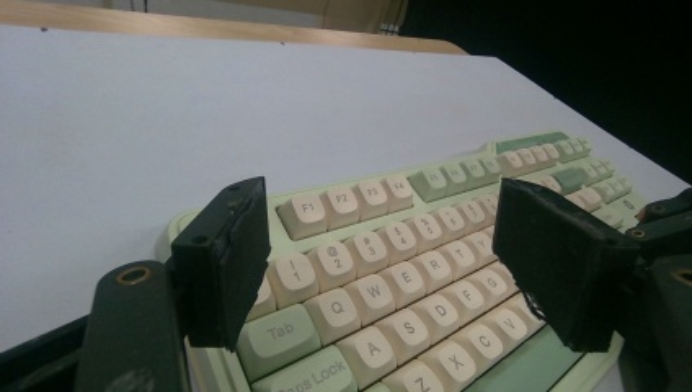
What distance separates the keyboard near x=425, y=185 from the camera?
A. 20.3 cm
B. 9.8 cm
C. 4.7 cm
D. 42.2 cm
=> A
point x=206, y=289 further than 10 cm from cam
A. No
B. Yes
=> A
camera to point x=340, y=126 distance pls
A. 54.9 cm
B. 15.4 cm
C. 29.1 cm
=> C
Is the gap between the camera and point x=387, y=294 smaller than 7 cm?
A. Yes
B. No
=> B
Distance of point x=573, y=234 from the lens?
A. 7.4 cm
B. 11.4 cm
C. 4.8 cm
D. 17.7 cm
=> A
